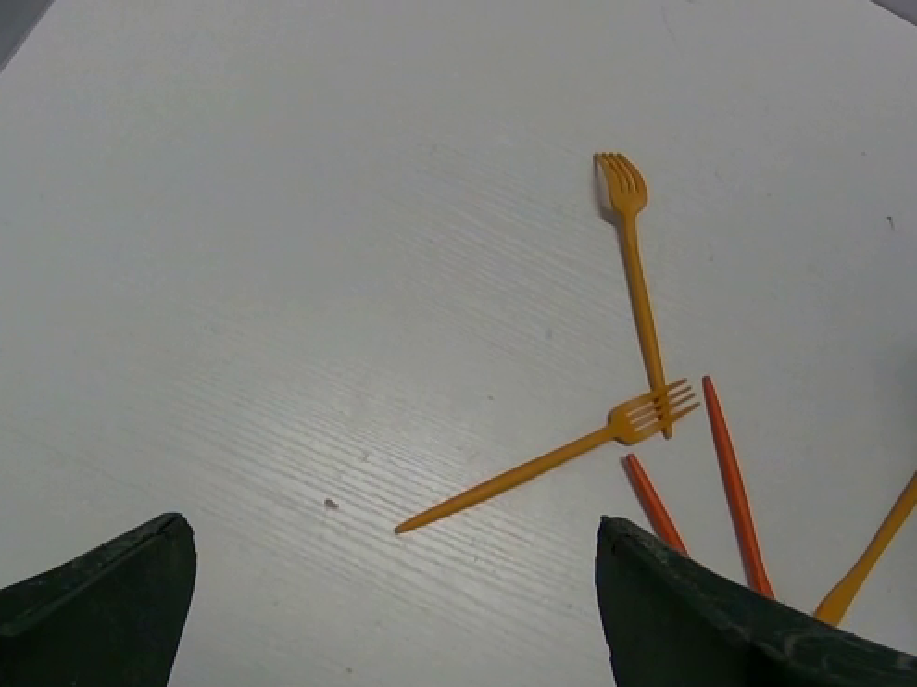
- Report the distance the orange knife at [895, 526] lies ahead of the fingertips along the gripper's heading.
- 14.8 cm.
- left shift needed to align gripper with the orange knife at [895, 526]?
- Nope.
